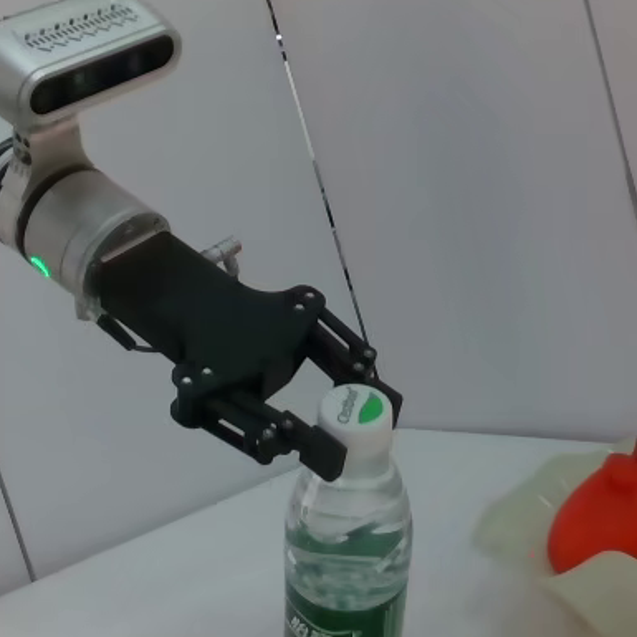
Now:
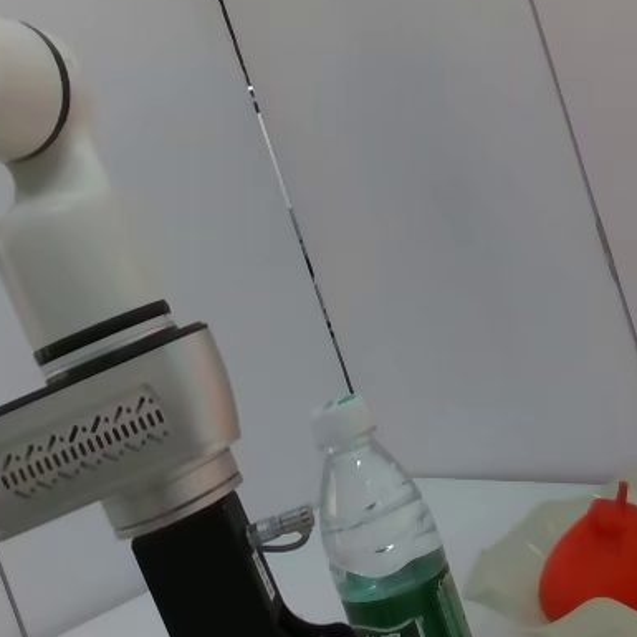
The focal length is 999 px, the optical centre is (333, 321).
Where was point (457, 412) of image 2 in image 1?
[472, 364]
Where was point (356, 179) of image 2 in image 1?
[380, 122]
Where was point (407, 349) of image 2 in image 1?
[424, 299]
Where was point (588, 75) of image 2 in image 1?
[625, 16]
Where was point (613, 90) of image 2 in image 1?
out of view
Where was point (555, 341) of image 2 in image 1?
[576, 295]
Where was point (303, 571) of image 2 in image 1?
hidden
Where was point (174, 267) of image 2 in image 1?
[191, 205]
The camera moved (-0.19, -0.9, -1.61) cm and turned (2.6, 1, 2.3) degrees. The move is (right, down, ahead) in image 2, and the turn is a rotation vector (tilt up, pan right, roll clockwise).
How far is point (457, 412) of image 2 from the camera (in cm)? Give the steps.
Match in image 1: (472, 364)
Lens distortion: small
Without the rotation = (472, 364) rotated by (-2.6, -1, -2.3) degrees = (457, 404)
Parallax in y = 404 - 412 = -8 px, too small to triangulate
Estimated depth ~ 97.4 cm
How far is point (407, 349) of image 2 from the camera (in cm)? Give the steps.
Match in image 1: (424, 299)
Lens distortion: small
Without the rotation = (424, 299) rotated by (-2.6, -1, -2.3) degrees = (406, 341)
Parallax in y = 341 - 349 = -8 px, too small to triangulate
Estimated depth ~ 100.2 cm
